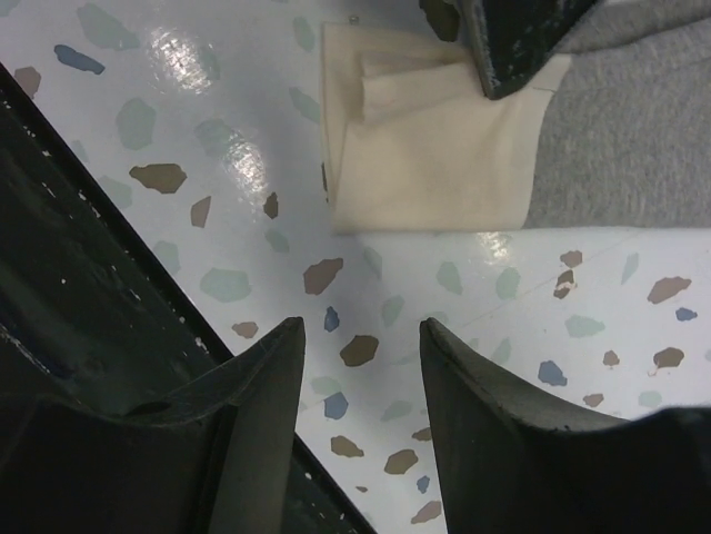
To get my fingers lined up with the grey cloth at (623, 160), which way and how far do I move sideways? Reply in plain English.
The left-right offset of the grey cloth at (623, 160) with respect to the end effector is 10.2 centimeters to the right.
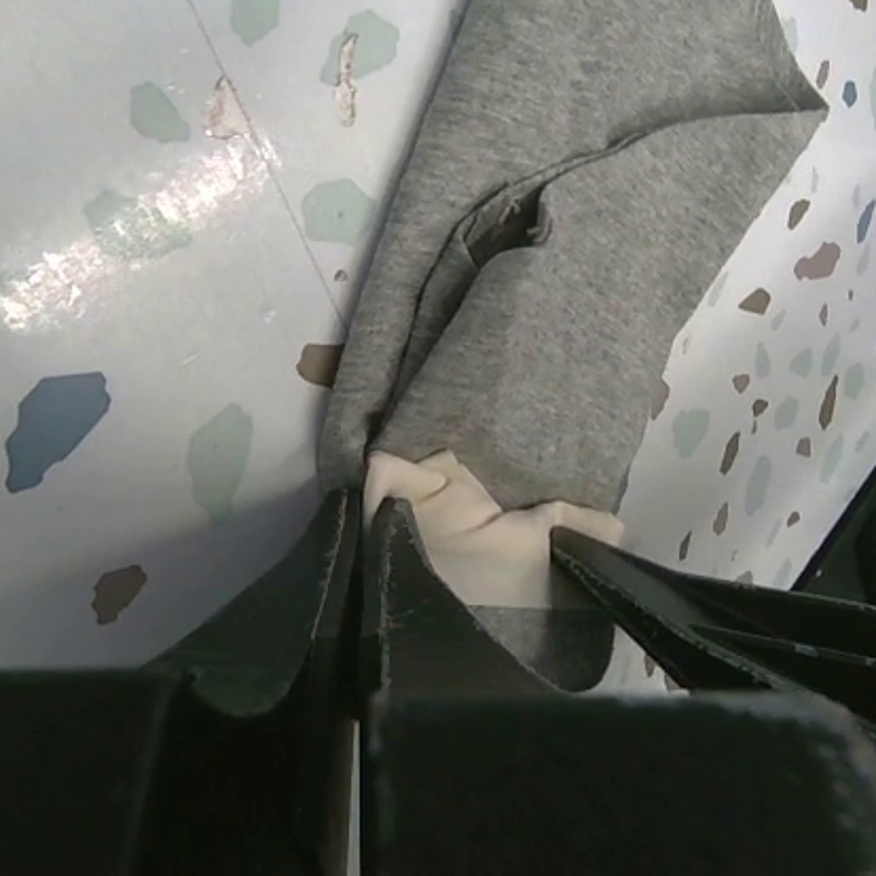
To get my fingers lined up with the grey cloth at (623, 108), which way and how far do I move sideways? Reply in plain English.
The left-right offset of the grey cloth at (623, 108) with respect to the end effector is 5.3 centimeters to the right.
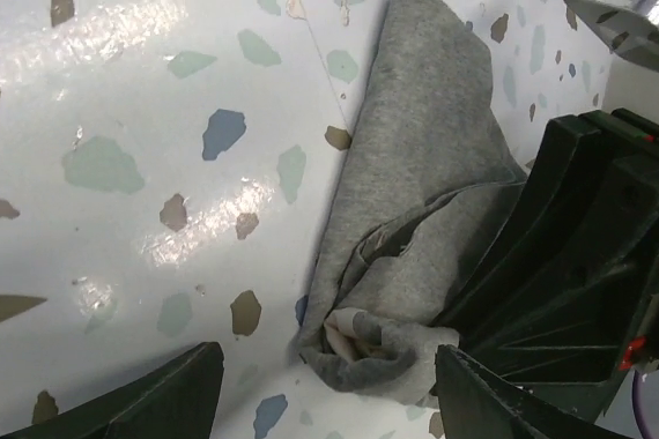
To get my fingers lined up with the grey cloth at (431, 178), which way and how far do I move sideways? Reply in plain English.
The left-right offset of the grey cloth at (431, 178) with respect to the end effector is 4.4 centimeters to the right.
